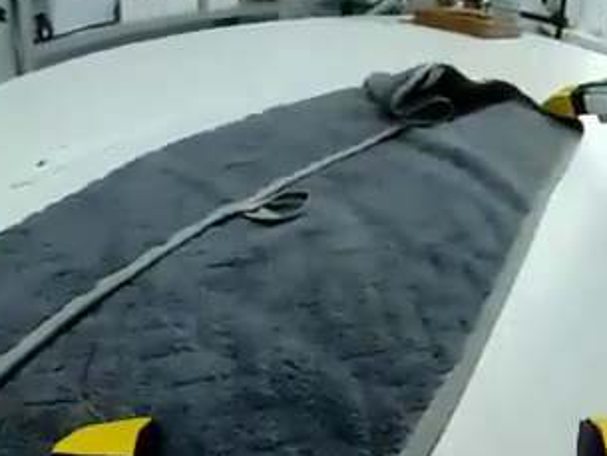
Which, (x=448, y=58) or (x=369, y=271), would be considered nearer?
(x=369, y=271)

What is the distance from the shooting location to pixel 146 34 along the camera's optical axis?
2178 millimetres

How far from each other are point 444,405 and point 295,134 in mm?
233

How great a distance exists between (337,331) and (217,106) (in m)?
0.306

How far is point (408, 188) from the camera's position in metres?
0.251

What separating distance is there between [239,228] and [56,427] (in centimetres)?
13.1

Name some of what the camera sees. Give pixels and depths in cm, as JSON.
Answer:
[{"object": "towel", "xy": [239, 281], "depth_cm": 18.3}]

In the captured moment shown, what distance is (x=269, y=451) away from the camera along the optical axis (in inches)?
4.59

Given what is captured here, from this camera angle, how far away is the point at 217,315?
0.542 feet

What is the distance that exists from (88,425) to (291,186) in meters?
0.173

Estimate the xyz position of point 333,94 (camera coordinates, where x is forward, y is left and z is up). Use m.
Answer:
(0.404, -0.027, 0.132)

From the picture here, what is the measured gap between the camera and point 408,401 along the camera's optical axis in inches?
5.16

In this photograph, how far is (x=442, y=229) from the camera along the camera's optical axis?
0.705ft

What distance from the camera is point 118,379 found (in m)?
0.136

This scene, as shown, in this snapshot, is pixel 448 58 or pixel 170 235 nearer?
pixel 170 235

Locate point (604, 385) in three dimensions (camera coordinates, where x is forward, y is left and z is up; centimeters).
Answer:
(12.9, -11.8, -6.4)

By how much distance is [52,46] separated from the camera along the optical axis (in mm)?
1641

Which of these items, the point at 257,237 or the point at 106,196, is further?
the point at 106,196
